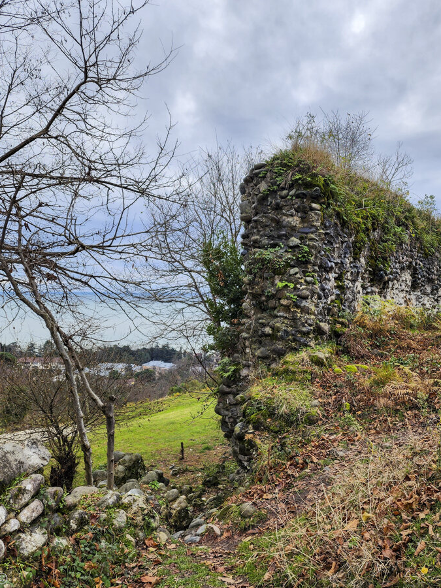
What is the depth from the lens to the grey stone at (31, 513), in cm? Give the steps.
Opposite edges: (19, 522), (42, 502)
Physical size across the line of sight ≈ 26.2 cm
Size in pixels = sqrt((42 - 19)^2 + (522 - 502)^2) = 30 px
Focal length ≈ 370 px
Distance = focal length * physical size / size in pixels = 370 * 26.2 / 30 = 323.1 cm
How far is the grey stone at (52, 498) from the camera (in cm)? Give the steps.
Opposite edges: (52, 486), (52, 512)
Physical size across the line of sight ≈ 24.8 cm
Size in pixels = 512 - 486 = 26 px
Distance = focal length * physical size / size in pixels = 370 * 24.8 / 26 = 352.9 cm
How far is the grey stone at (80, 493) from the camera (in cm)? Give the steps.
Opposite edges: (61, 506), (92, 485)
Physical size across the line of sight ≈ 39.2 cm
Size in pixels = sqrt((92 - 61)^2 + (506 - 485)^2) = 37 px
Distance = focal length * physical size / size in pixels = 370 * 39.2 / 37 = 392.0 cm
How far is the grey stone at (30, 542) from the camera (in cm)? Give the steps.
Opposite edges: (15, 548), (46, 531)
Physical size across the line of sight ≈ 29.6 cm
Size in pixels = sqrt((46 - 15)^2 + (548 - 531)^2) = 35 px
Distance = focal length * physical size / size in pixels = 370 * 29.6 / 35 = 312.9 cm
